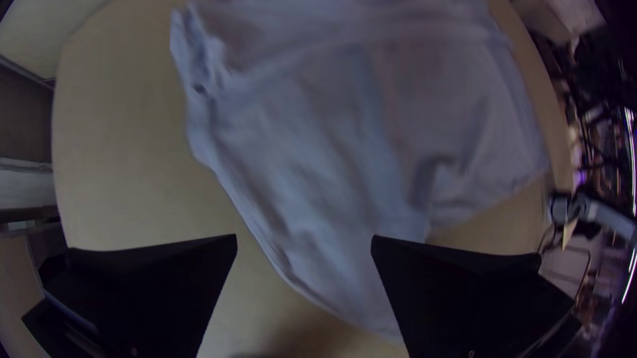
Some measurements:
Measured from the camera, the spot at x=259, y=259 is 22.8 centimeters away.
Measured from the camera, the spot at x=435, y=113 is 25.2 centimeters away.
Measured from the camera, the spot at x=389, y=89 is 24.4 centimeters away.
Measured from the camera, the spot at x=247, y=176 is 22.1 centimeters away.
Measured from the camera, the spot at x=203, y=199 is 22.5 centimeters away.
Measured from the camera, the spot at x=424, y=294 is 6.2 centimeters away.
